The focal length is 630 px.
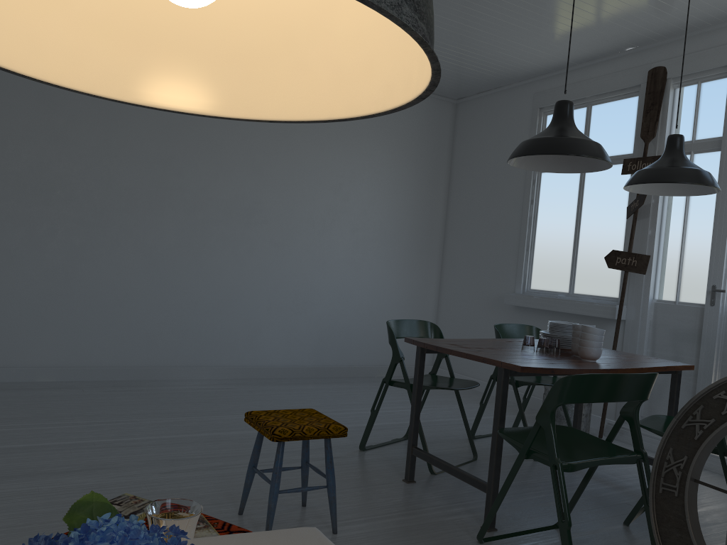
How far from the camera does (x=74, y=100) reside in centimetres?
604

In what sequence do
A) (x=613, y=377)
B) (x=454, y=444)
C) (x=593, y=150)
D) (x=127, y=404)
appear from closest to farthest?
(x=613, y=377), (x=593, y=150), (x=454, y=444), (x=127, y=404)

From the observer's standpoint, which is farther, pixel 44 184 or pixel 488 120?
pixel 488 120

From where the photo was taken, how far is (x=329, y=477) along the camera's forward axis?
3.20 metres

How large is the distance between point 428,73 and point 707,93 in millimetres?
5683

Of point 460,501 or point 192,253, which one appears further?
point 192,253

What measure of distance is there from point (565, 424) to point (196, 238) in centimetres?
414

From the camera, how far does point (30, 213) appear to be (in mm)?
5916

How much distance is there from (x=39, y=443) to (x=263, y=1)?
13.4 feet

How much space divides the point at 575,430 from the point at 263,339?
4.41 metres

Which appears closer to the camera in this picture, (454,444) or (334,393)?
(454,444)

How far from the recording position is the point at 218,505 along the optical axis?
3.43 meters

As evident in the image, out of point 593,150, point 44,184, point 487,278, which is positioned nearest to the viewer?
point 593,150

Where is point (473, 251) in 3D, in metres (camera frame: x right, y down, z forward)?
(1.38, -0.40, 7.85)

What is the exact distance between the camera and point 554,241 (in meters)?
6.82

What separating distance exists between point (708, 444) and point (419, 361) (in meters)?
1.76

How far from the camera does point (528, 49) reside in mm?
6267

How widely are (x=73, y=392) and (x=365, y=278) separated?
3558mm

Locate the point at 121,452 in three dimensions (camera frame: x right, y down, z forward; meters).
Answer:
(-1.61, 1.12, 4.18)

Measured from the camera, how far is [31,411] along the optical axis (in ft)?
16.2

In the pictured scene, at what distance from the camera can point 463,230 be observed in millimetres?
8051

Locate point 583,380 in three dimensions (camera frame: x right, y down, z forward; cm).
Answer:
(97, 43, 279)

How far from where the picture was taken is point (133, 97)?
3.20 ft
